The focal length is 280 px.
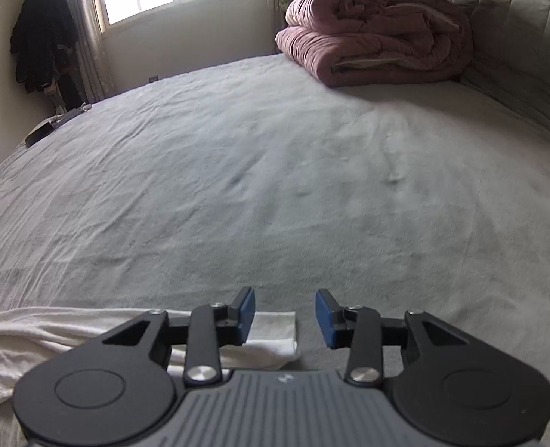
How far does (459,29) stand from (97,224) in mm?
949

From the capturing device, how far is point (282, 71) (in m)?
0.80

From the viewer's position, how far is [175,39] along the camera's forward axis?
69.78 inches

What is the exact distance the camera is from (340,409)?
0.04 meters

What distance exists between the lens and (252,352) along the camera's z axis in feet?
0.52

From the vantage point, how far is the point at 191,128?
516 millimetres

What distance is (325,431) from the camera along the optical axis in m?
0.04

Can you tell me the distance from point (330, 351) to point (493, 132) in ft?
1.58

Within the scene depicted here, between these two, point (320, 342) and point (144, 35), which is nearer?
point (320, 342)

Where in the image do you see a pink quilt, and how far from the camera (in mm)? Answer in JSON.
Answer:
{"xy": [376, 41], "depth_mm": 554}

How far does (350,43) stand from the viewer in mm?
557

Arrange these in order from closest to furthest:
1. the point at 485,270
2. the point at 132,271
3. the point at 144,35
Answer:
the point at 485,270 < the point at 132,271 < the point at 144,35

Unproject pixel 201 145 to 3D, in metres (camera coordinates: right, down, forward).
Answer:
(-0.123, -0.129, 0.441)

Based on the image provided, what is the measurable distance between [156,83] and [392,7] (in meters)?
0.99

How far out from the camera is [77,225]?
1.084 ft

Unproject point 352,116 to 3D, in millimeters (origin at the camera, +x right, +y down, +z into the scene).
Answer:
(137, -190, 455)

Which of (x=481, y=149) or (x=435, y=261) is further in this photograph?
(x=481, y=149)

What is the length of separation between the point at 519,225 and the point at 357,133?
0.27 meters
